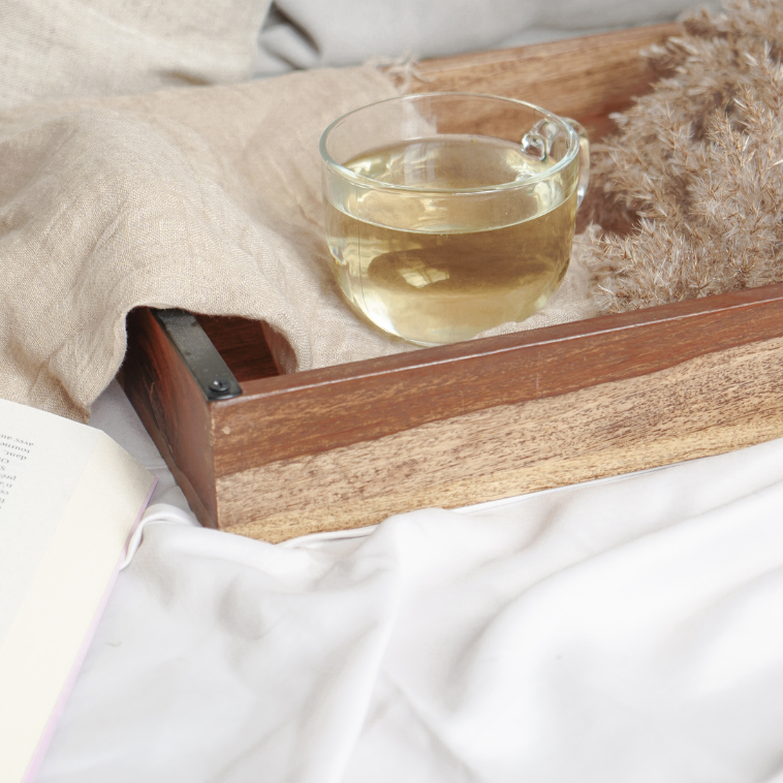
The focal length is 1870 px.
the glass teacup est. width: 9.7 cm
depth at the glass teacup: 71.2 cm
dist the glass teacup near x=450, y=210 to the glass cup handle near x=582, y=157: 8.0 cm
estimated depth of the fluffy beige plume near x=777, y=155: 76.1 cm
